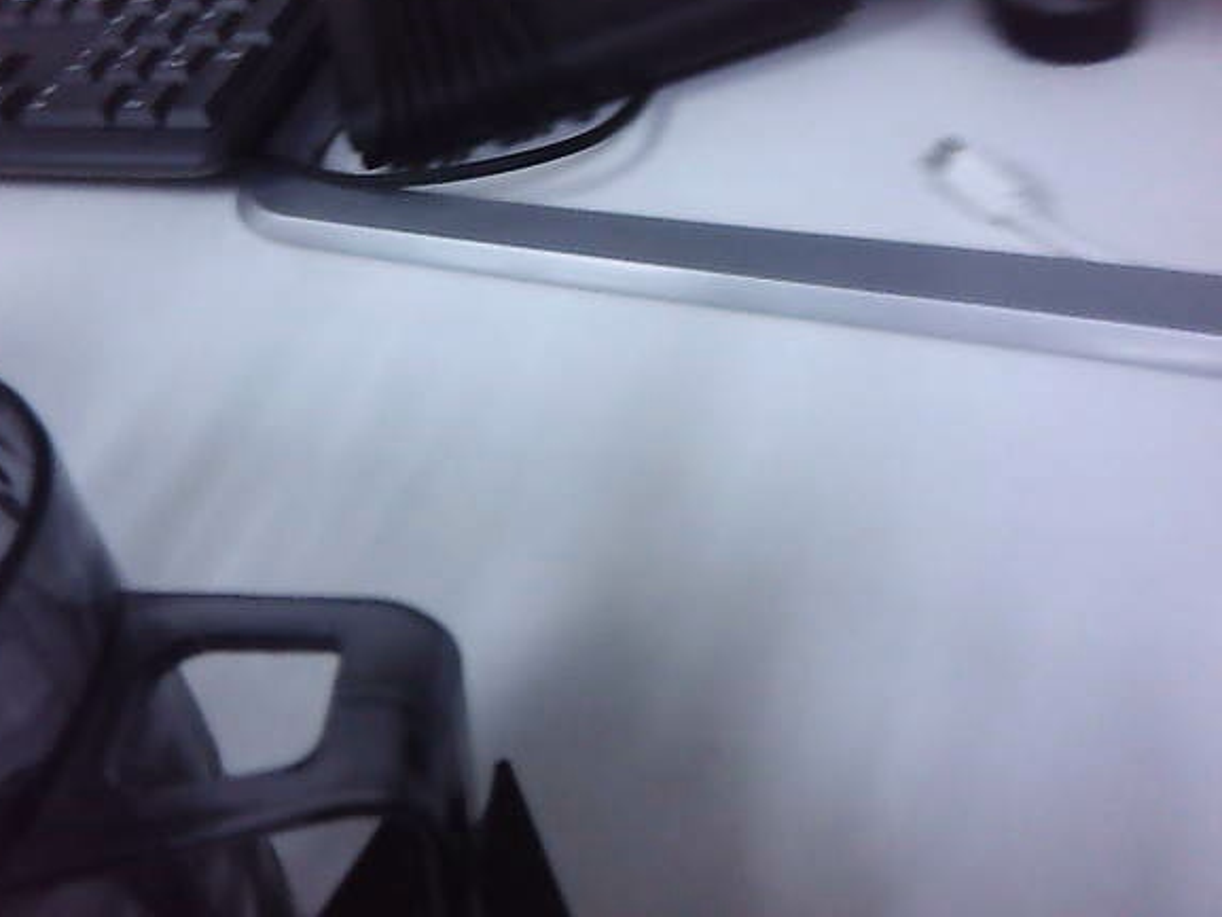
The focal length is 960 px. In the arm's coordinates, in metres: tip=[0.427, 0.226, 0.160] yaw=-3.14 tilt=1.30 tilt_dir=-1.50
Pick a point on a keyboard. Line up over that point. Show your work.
Keyboard: pixel (109, 54)
Going straight down, the gripper lands: below the image
Error right in the image ≈ -0.154 m
Error up in the image ≈ 0.258 m
Image right, in the arm's axes = (cos(yaw), sin(yaw)) = (cos(-3.14), sin(-3.14)) = (-1.000, -0.002)
Image up, in the arm's axes = (-sin(yaw), cos(yaw)) = (0.002, -1.000)
Move = error right × image right + error up × image up = -0.154 × (-1.000, -0.002) + 0.258 × (0.002, -1.000) = (0.155, -0.258) m
Goal = tip + move = (0.427, 0.226) + (0.155, -0.258) = (0.582, -0.032) m
Length of the move = √(0.155² + (-0.258)²) = 0.301 m
Lined up before moving (within 0.02 m)? 0.301 ≥ 0.02, so no
